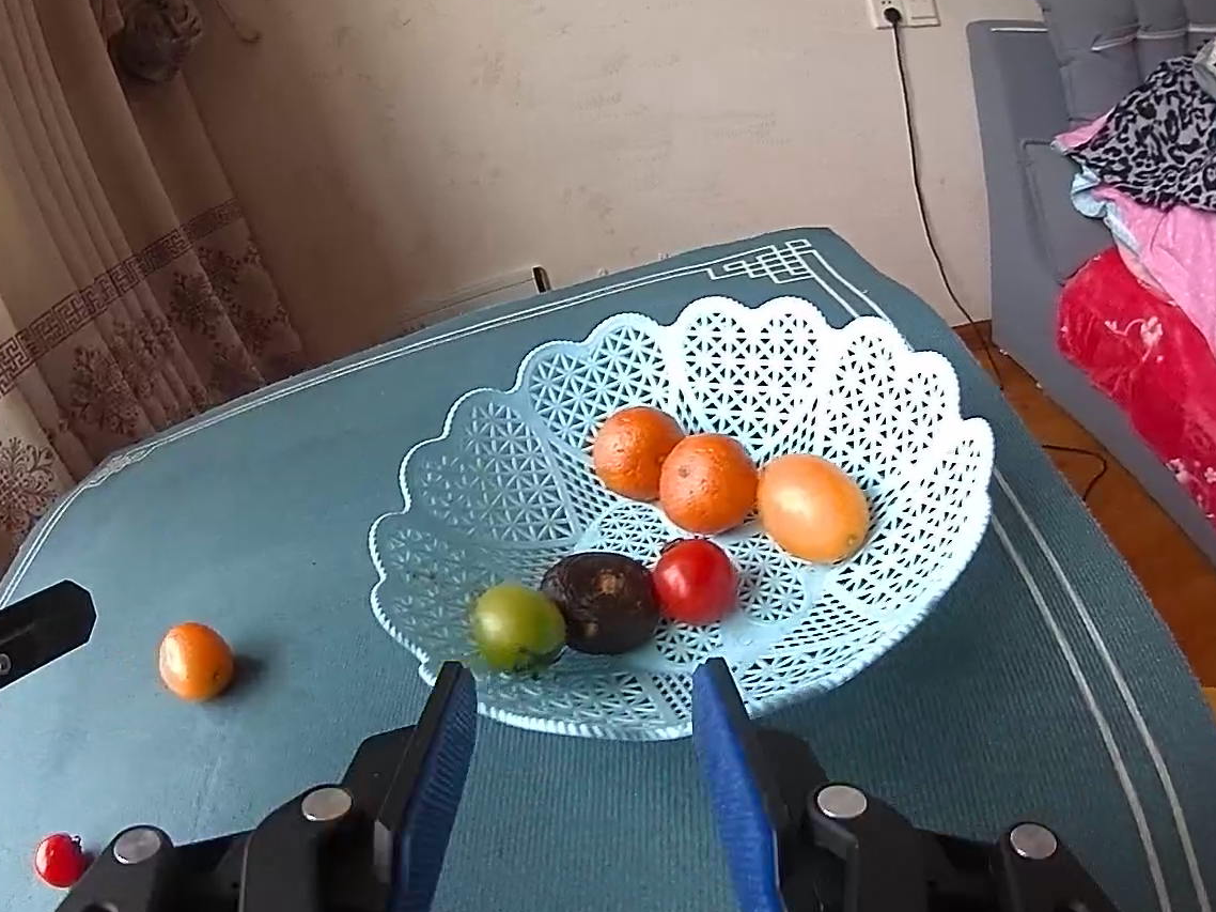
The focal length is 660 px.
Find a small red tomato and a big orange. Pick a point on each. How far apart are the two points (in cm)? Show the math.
Small red tomato: pixel (694, 573), depth ~ 21.3 cm
Big orange: pixel (705, 473), depth ~ 23.4 cm
Gap in the image plane ~ 3.5 cm
Depth gap = 23.4 - 21.3 = 2.1 cm
Total distance = sqrt(gap in the image plane**2 + depth gap**2) = sqrt(3.5**2 + 2.1**2) = 4.1 cm
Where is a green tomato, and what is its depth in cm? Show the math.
Location: (515, 622)
Edge pixels: (473, 641), (560, 612)
Size in the image = sqrt((560 - 473)**2 + (641 - 612)**2) = 92 px
True size ~ 2.9 cm
Distance = focal length * true size / size in the image = 660 * 2.9 / 92 = 20.8 cm
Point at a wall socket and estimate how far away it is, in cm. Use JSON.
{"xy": [919, 4], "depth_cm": 99.4}
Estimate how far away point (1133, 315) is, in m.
0.90
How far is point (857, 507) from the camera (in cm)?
21.0
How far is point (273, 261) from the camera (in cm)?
133.1
